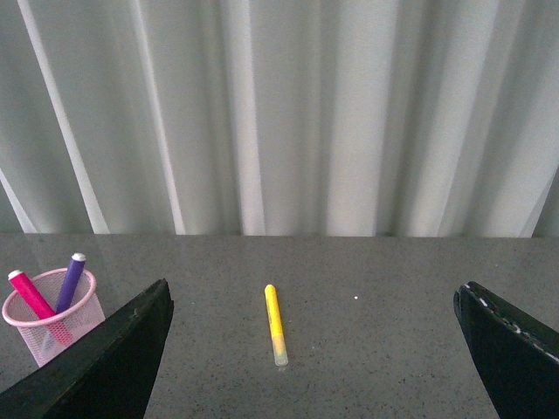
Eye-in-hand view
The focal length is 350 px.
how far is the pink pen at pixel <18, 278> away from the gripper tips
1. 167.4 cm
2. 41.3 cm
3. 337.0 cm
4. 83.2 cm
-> 2.
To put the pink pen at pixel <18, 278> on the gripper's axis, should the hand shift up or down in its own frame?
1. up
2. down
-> 2.
